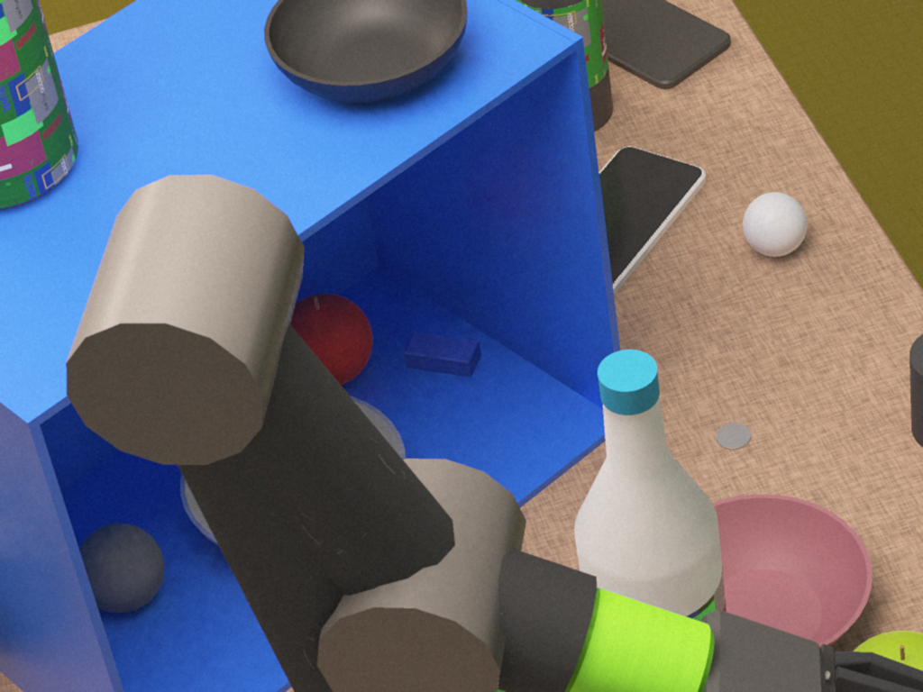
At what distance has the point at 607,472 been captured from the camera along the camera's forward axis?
150.9 cm

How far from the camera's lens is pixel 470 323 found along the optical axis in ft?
6.356

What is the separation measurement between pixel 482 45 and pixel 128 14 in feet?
0.719

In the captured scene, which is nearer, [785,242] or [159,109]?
[159,109]

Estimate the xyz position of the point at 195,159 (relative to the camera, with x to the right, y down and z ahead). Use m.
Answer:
(-0.147, -0.103, 1.614)

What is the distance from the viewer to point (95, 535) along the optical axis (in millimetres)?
1768

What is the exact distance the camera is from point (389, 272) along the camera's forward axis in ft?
6.516

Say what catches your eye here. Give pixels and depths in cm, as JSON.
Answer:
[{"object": "bottle", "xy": [647, 504], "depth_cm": 150.2}, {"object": "phone", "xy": [660, 40], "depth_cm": 213.0}]

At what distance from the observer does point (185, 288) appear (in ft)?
3.706

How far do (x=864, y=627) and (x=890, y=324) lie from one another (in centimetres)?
25.8

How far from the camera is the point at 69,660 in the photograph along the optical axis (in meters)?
1.654

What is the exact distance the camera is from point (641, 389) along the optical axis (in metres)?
1.456

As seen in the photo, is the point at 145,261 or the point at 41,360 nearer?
the point at 145,261

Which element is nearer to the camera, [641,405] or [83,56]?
[641,405]

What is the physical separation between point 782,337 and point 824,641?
11.61 inches

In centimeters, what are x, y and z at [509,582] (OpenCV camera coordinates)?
(2.1, 10.2, 126.1)

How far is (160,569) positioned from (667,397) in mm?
346

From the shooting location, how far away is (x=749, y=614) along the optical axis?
1.729 meters
